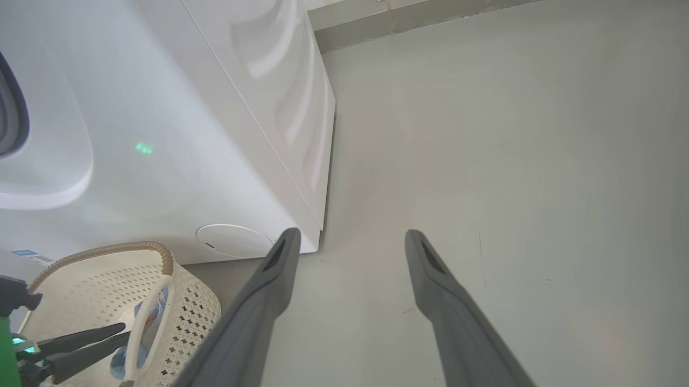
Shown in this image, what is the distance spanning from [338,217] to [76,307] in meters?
0.45

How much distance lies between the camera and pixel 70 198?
0.31m

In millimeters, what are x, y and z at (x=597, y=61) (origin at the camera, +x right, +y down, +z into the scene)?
(513, -267, 508)

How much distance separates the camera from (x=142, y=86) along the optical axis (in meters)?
0.19

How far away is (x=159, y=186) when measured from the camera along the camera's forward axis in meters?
0.28

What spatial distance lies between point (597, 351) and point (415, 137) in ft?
1.31

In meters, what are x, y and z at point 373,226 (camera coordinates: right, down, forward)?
(0.049, 0.053, 0.424)

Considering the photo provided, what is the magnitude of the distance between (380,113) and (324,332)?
45.6 cm

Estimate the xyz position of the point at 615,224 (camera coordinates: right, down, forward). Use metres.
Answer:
(0.347, 0.040, 0.322)

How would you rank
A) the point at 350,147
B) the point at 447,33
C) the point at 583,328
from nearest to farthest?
the point at 583,328 < the point at 350,147 < the point at 447,33

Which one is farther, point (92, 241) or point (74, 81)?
point (92, 241)

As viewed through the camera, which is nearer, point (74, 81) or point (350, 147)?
point (74, 81)

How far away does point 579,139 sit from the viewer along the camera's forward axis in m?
0.41

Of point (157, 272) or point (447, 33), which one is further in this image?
point (447, 33)

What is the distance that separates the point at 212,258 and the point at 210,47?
0.33 metres

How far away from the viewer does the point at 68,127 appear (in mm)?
238

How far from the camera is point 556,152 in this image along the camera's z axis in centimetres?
41.1

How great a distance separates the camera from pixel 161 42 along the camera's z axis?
0.17 meters

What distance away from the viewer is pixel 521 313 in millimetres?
298

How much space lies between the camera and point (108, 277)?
412 millimetres

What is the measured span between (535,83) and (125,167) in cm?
68.4

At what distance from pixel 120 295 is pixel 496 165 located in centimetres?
66.8

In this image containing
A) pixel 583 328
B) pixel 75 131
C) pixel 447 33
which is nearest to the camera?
pixel 75 131
